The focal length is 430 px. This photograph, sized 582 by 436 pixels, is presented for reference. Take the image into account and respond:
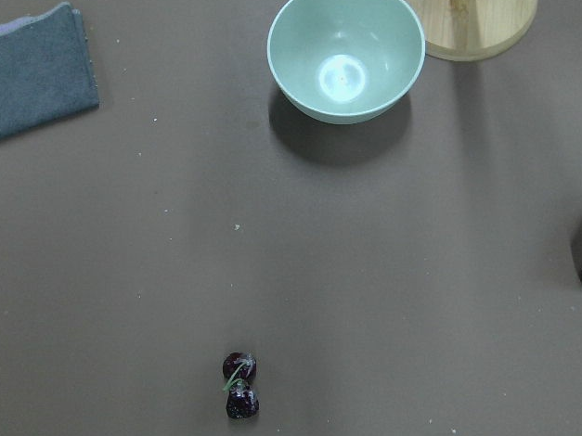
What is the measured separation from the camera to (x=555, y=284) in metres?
0.363

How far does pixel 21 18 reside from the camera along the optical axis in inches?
17.84

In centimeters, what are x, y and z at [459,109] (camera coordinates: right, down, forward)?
(15.9, -10.3, 40.5)

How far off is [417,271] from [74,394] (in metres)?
0.314

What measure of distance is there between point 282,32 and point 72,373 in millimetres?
352

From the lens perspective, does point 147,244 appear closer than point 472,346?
No

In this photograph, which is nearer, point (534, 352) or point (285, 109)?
point (534, 352)

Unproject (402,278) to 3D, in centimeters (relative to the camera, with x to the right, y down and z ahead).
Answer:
(9.7, 5.3, 37.3)

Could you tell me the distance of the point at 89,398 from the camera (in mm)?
368

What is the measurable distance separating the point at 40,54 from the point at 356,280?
39.1 centimetres

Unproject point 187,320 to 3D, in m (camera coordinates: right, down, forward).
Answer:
(-0.091, 0.090, 0.378)

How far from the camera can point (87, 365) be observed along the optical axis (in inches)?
14.76

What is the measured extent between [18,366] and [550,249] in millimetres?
477

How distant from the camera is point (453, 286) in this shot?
36.8 centimetres

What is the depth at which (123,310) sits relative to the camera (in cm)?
38.4

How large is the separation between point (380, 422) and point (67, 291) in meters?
0.296

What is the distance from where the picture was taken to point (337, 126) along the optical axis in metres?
0.409

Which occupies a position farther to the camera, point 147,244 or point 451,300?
point 147,244

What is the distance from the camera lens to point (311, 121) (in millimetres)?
412

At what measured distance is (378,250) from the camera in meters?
0.380

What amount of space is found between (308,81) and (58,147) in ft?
0.837
